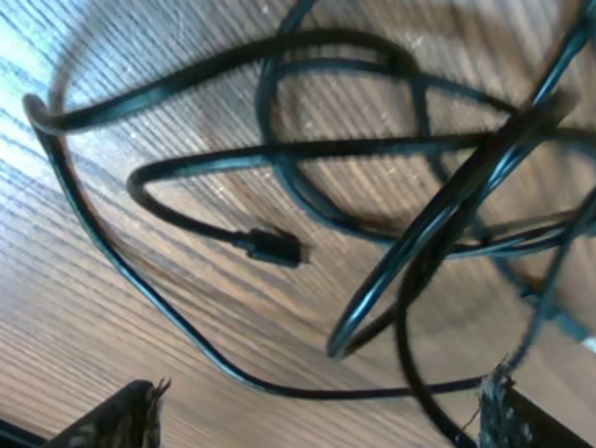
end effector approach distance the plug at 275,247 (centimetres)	11.7
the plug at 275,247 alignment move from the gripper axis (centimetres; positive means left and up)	2.0, -3.1
